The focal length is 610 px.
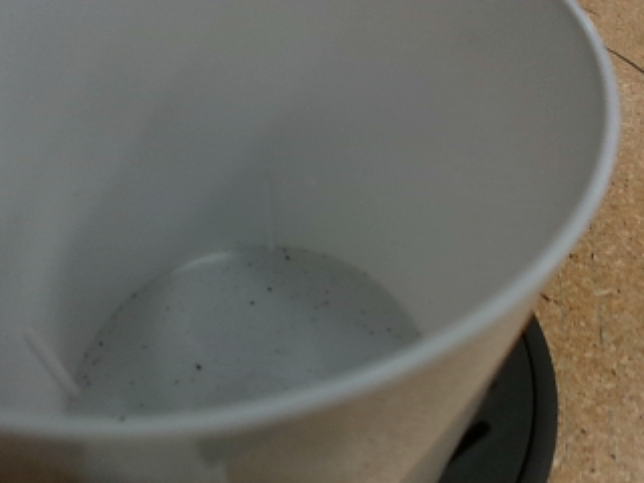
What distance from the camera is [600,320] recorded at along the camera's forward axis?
0.611ft

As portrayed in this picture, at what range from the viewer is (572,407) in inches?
6.55

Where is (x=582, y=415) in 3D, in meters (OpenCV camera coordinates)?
(0.067, 0.046, 0.165)

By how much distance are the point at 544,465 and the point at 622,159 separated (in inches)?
6.07

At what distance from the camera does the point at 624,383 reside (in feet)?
0.564

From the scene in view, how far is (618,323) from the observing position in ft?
0.609

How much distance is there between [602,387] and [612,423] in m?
0.011

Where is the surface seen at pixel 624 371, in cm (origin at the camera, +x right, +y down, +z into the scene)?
(8.2, 3.7, 17.4)

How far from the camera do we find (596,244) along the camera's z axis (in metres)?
0.207

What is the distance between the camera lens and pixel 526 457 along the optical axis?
125mm

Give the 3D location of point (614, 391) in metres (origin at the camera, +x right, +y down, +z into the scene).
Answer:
(0.077, 0.041, 0.170)

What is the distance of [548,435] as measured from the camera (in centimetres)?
12.8

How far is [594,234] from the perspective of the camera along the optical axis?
0.691 feet

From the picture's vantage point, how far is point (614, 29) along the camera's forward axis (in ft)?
1.018
